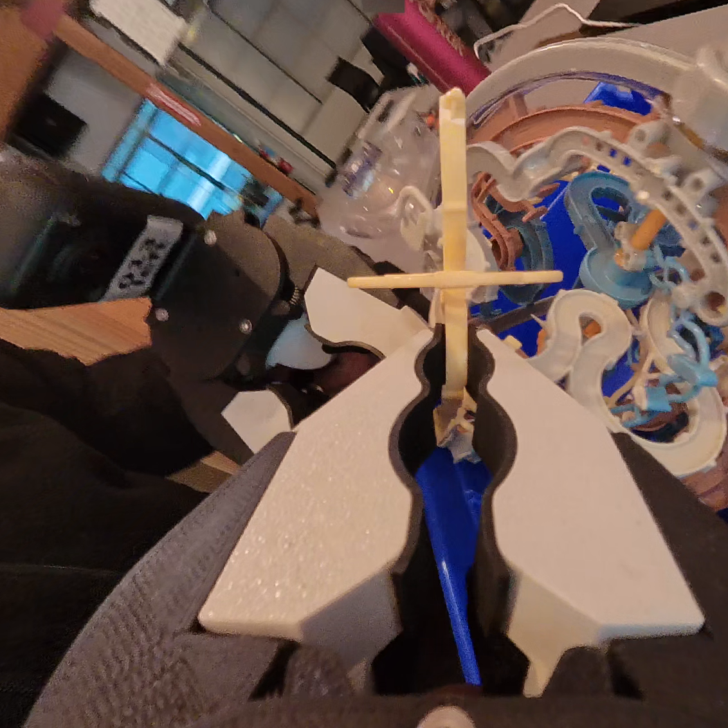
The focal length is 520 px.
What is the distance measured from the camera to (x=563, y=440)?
0.087m

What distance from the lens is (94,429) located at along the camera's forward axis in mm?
428

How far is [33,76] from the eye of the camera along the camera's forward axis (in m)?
4.948

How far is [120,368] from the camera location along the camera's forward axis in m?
0.446

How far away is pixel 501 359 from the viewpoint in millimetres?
112

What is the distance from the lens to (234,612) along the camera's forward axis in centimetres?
6.7

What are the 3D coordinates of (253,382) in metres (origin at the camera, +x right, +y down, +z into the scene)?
(-0.046, 0.009, 0.244)

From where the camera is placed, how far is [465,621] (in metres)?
0.175

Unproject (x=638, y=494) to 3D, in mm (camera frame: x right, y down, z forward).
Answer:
(44, 21, 75)

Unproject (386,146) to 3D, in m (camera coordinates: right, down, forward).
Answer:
(0.044, -0.321, 0.789)

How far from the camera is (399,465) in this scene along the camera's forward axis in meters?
0.087

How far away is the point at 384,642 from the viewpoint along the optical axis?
0.246 feet
